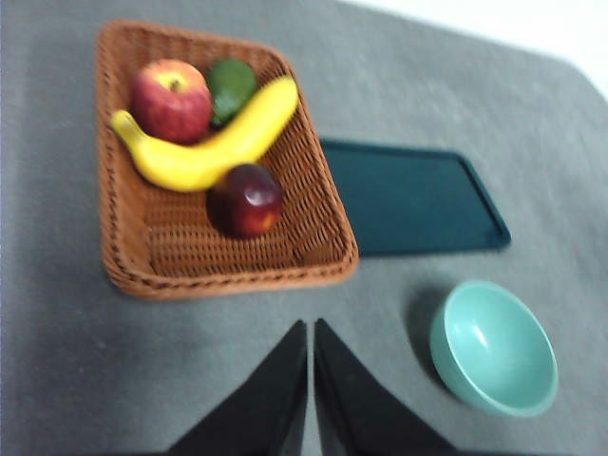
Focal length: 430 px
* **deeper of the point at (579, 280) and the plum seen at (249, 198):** the point at (579, 280)
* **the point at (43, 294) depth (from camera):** 31.2 centimeters
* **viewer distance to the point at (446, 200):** 55.3 centimeters
